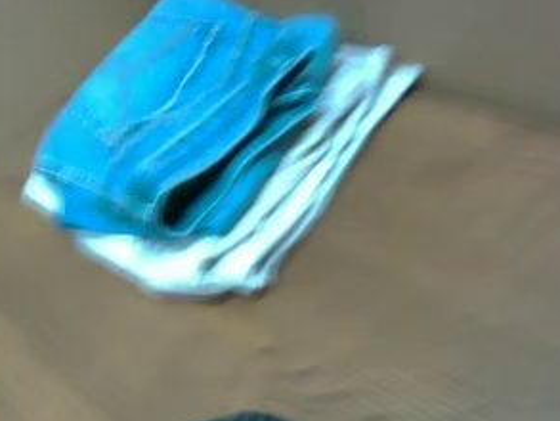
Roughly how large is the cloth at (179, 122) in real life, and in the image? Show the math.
Real span ~ 22.1 cm
Edges: (101, 231), (260, 13)
Span in pixels = sqrt((260 - 101)**2 + (231 - 13)**2) = 270 px
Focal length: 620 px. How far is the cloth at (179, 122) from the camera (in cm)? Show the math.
Depth = focal length * real span / span in pixels = 620 * 22.1 / 270 = 50.7 cm
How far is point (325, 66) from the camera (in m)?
0.499
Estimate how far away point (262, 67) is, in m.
0.475
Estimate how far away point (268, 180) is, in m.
0.478
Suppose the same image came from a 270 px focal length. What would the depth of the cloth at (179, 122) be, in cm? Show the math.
Depth = focal length * real span / span in pixels = 270 * 22.1 / 270 = 22.1 cm
